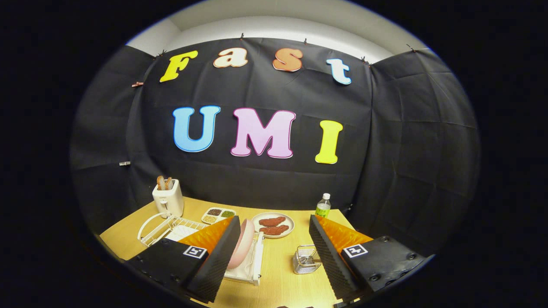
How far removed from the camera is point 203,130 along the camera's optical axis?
2.394ft

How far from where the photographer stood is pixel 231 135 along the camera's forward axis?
0.749 metres

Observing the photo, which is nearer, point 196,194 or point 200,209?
point 200,209

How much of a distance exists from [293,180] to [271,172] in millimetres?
141

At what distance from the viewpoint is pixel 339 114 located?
80.8 cm

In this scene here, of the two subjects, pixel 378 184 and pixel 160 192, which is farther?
pixel 378 184

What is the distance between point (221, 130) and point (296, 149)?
1.444ft

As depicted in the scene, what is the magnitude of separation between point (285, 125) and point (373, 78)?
0.934 metres

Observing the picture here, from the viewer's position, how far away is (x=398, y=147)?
64.5cm

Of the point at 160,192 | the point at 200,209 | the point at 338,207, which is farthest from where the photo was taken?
the point at 338,207

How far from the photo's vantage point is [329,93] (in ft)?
2.588

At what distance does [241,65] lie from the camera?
0.715 meters

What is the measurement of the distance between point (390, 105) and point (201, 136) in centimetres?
127.2

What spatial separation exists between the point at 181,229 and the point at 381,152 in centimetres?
125.5

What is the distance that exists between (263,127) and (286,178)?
349mm

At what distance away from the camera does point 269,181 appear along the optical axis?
794 millimetres

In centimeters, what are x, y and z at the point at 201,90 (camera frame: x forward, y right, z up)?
(70.4, -44.7, 45.5)

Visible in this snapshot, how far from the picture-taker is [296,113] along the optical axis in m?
0.777

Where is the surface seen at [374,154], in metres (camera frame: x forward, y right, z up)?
(0.828, 0.711, 0.007)

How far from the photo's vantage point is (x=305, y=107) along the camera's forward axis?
0.780 metres

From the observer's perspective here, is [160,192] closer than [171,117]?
Yes

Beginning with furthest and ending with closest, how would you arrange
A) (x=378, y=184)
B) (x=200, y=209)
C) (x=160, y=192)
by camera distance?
(x=378, y=184)
(x=200, y=209)
(x=160, y=192)

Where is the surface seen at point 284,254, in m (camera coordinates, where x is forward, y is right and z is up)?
(0.388, 0.037, -0.415)
